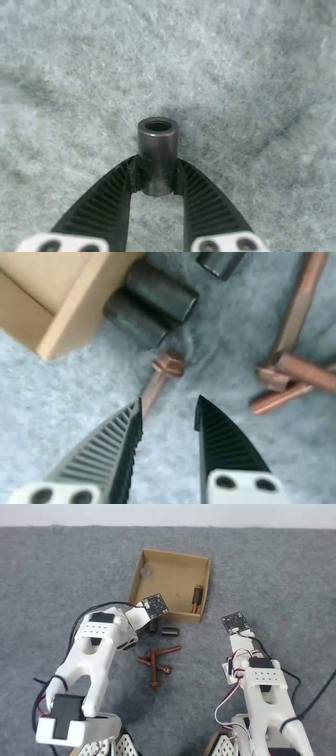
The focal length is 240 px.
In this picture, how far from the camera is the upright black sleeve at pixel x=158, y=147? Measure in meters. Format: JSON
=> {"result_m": 0.105}
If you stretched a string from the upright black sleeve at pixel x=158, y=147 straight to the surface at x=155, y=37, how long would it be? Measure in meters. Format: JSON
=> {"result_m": 0.056}
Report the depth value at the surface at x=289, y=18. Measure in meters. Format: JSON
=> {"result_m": 0.123}
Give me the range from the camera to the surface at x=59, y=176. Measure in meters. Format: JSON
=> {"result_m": 0.126}
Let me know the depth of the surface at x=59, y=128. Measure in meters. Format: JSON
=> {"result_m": 0.122}
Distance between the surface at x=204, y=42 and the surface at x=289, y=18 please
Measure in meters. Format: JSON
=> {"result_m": 0.046}
